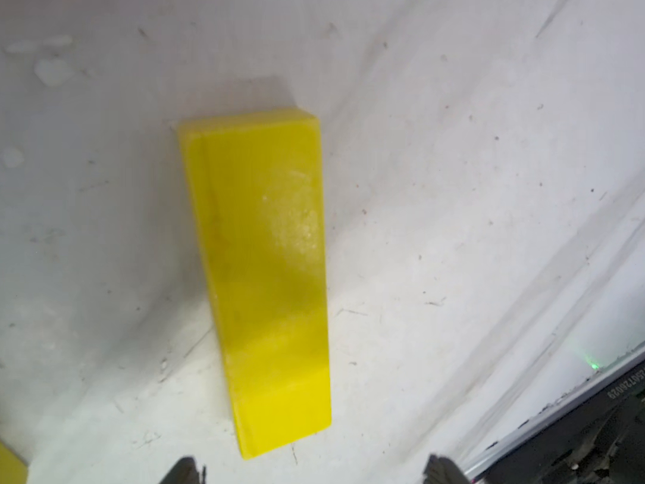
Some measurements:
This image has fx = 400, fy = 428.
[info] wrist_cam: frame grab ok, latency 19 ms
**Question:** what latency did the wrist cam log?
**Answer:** the wrist cam logged a latency of 19 ms.

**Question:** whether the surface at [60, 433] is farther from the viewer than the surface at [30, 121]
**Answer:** Yep.

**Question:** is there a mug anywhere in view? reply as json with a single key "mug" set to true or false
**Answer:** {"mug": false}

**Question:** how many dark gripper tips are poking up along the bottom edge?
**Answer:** there are two dark gripper tips at the bottom edge.

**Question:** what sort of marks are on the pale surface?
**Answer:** small dark specks, scratches and smudges

